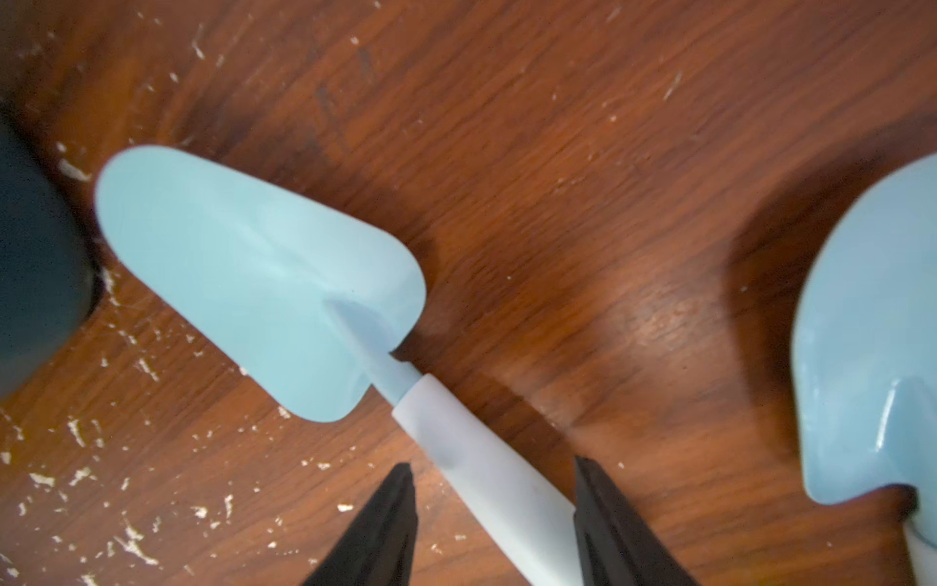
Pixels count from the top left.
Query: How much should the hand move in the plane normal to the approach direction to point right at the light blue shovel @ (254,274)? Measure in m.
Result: Shift 0.085 meters left and 0.040 meters up.
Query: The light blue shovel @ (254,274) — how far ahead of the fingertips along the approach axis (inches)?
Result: Around 1.8 inches to go.
